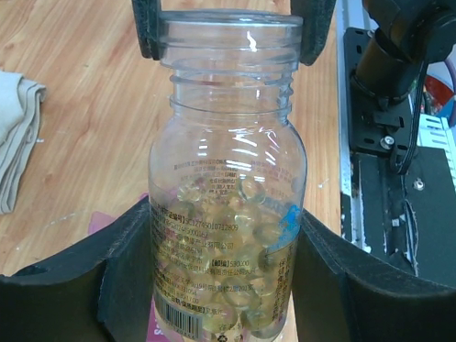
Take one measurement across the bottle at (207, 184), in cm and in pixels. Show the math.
Real size: about 4.6 cm
Edge pixels: (149, 184), (304, 184)
Size in the image = 304 - 149 = 155 px
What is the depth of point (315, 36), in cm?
9.7
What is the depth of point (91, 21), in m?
0.429
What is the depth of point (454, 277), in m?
0.300
